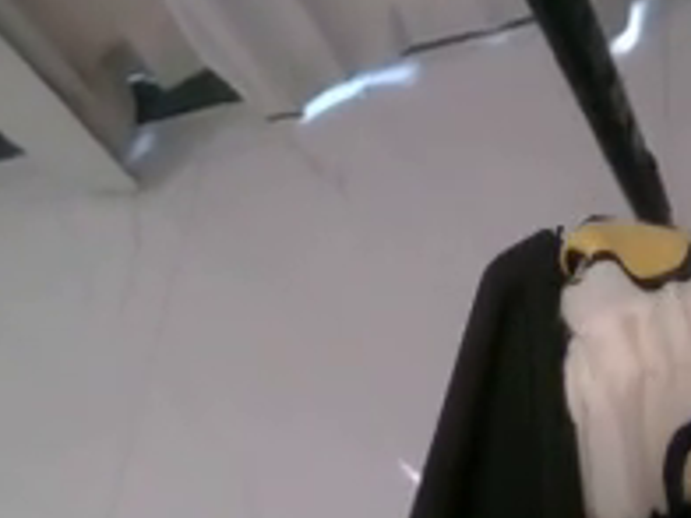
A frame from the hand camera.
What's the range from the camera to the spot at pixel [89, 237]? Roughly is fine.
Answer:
around 195 cm
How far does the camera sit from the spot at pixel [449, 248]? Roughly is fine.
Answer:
around 159 cm
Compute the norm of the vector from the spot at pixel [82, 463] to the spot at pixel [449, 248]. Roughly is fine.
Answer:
around 61 cm
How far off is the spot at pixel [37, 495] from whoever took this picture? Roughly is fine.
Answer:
around 168 cm
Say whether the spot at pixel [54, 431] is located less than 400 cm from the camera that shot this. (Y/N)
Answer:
Y
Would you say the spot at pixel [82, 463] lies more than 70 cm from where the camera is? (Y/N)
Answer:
Y
